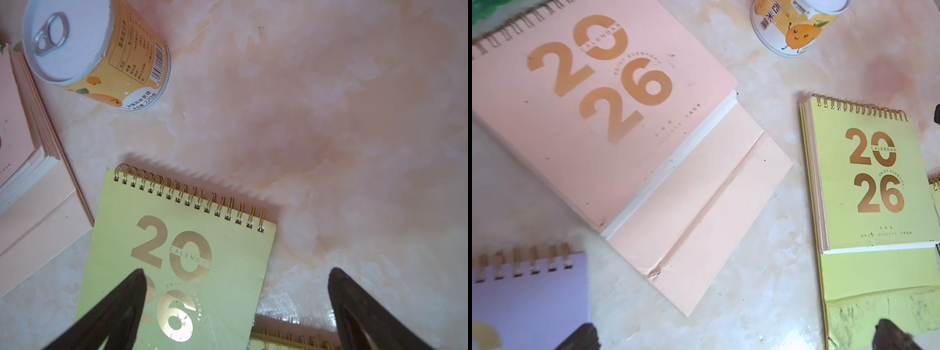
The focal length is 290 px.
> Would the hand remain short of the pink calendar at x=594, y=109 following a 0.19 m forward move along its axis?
no
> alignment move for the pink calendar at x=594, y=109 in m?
0.095 m to the left, 0.036 m up
